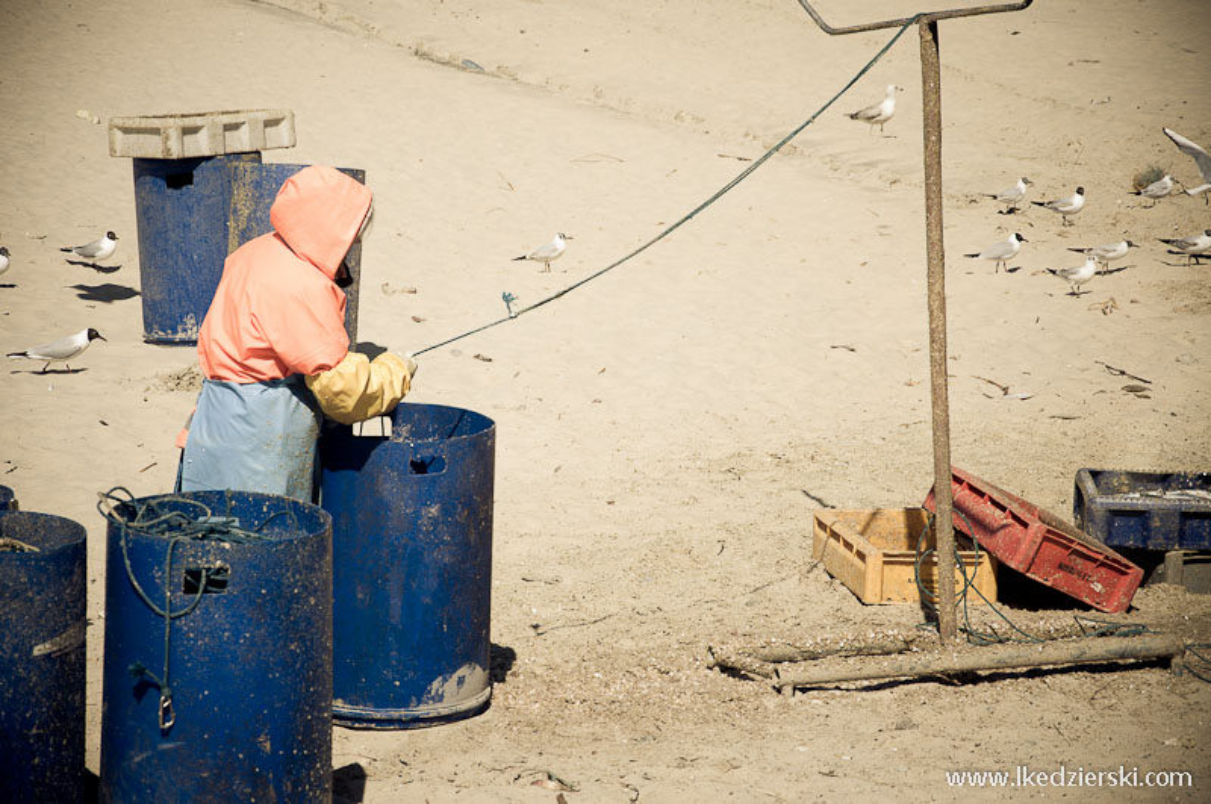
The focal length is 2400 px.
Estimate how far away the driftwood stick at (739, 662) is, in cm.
1043.0
